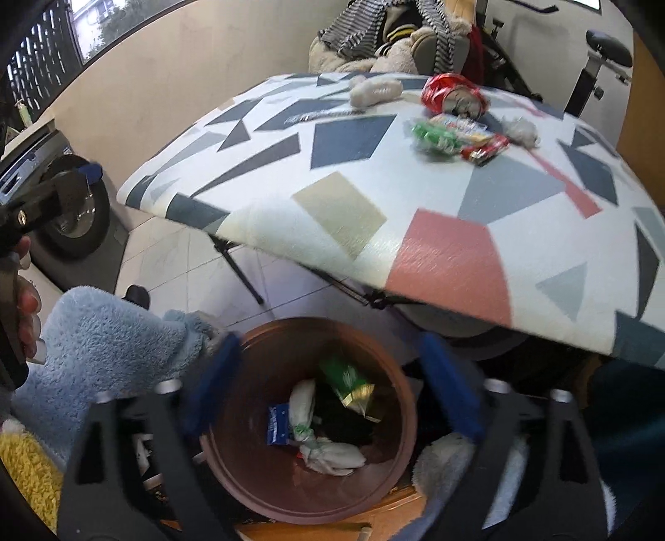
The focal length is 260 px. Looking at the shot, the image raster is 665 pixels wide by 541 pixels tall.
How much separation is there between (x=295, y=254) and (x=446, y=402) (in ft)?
0.46

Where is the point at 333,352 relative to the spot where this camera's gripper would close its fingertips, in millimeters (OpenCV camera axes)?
(0, 89, 236)

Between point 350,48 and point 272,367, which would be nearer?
point 272,367

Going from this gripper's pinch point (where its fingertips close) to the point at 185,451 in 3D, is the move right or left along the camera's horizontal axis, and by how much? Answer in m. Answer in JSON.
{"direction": "left", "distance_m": 0.039}

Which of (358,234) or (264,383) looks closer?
(358,234)

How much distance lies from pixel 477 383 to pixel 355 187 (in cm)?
17.4

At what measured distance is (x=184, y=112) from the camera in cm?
88.1

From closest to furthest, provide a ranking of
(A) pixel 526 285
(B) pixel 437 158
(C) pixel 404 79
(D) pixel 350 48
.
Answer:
1. (A) pixel 526 285
2. (B) pixel 437 158
3. (C) pixel 404 79
4. (D) pixel 350 48

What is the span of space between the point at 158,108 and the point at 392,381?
1.33 m

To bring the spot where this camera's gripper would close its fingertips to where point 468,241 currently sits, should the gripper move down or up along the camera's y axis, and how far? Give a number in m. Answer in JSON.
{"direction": "up", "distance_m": 0.054}

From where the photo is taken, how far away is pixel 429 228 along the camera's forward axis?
0.17m

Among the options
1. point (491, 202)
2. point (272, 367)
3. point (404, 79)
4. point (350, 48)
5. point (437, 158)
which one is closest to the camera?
point (491, 202)

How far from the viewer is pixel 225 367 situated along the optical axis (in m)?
0.09

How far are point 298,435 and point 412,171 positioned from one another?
1.286 feet

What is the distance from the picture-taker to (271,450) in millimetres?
362

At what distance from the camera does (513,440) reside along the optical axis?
0.146 ft

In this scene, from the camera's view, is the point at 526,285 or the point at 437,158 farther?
the point at 437,158

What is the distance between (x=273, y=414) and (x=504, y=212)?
0.44 metres

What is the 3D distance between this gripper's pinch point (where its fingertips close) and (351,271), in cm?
5.2

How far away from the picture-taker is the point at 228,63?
2.600 ft

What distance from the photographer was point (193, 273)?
0.86 metres

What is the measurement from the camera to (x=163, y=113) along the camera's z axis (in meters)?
0.83

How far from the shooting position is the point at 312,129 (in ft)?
0.97

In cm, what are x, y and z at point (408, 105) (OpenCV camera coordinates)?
(11.4, -24.5, 32.0)

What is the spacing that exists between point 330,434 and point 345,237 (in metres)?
0.39

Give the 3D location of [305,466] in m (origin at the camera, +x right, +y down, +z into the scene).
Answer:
(-0.051, 0.363, 0.361)

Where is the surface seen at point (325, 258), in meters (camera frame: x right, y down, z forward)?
(-0.005, -0.006, 0.175)
